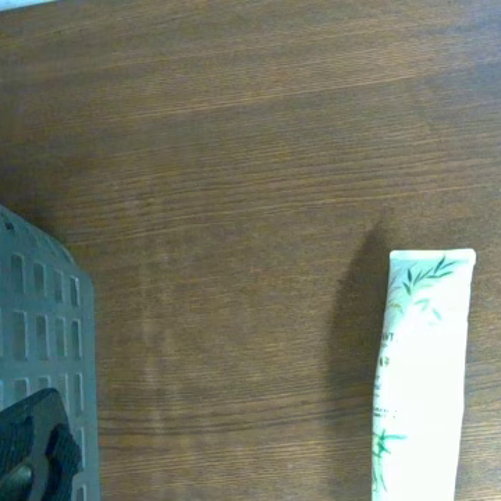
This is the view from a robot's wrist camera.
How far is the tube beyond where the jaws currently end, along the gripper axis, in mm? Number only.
160
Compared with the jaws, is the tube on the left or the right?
right
